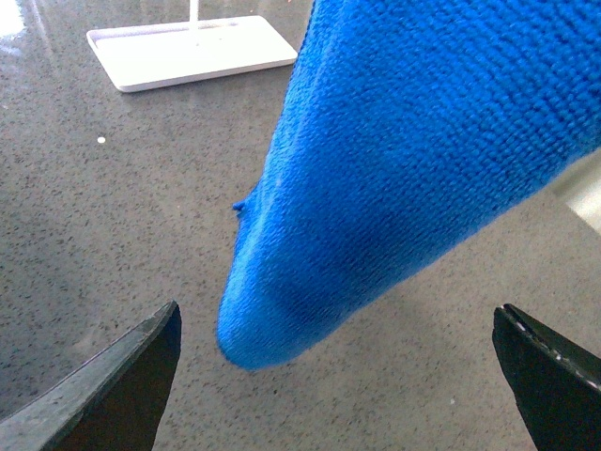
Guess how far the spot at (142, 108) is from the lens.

Estimated at 15.8 inches.

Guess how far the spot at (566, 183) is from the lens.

Estimated at 21.0 inches.

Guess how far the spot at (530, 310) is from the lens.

Estimated at 14.9 inches.

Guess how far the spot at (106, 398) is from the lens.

Estimated at 2.7 inches.

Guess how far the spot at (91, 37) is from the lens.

Estimated at 17.4 inches.

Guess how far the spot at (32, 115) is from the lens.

Estimated at 14.1 inches.

